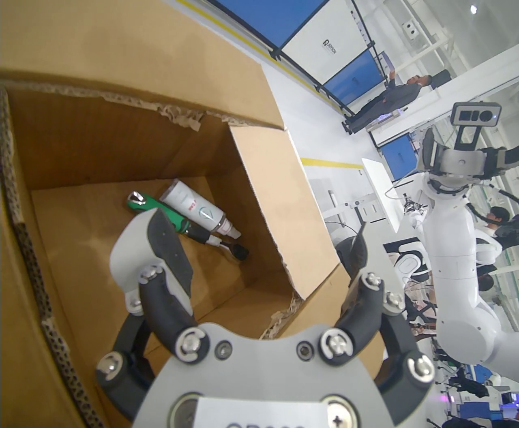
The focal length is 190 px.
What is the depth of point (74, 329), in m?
0.181
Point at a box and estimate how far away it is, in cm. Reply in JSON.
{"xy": [119, 97], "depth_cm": 14.4}
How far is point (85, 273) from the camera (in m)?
0.203
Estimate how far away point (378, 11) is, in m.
3.766
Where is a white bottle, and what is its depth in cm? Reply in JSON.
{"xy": [179, 196], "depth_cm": 27.5}
